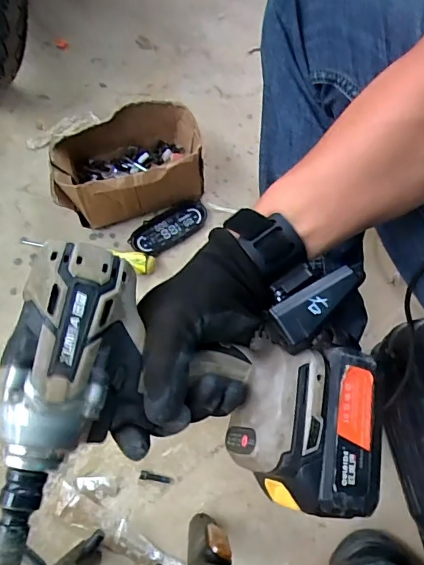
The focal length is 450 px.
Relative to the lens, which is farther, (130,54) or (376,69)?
(130,54)

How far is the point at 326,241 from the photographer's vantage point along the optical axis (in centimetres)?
31.0

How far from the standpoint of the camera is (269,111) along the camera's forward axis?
0.438m

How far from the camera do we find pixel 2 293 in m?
0.666

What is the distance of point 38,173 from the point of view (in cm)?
75.3

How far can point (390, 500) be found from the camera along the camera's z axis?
1.830ft

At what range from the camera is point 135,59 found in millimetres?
857

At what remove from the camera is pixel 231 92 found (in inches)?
33.04

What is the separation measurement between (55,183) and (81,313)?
1.432 feet

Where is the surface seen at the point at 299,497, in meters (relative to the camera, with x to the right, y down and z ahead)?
(0.057, 0.140, 0.294)

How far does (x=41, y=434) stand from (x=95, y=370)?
0.042 metres

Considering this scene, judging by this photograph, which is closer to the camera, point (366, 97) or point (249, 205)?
point (366, 97)

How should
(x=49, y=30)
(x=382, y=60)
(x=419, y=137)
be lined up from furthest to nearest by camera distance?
1. (x=49, y=30)
2. (x=382, y=60)
3. (x=419, y=137)

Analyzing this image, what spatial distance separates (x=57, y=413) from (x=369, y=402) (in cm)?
20.7

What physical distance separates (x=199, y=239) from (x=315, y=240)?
1.312ft

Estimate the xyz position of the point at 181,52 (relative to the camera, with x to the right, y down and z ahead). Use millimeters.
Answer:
(-57, -435, 854)

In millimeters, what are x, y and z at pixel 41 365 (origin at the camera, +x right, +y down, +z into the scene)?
(-90, 43, 237)

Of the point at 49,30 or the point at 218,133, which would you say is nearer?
the point at 218,133

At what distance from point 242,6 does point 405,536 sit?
0.950 m

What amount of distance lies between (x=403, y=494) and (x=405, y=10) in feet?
1.721

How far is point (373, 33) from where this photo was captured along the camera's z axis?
1.102ft

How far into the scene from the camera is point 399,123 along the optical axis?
0.281 metres

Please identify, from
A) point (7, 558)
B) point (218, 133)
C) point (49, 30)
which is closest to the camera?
point (7, 558)
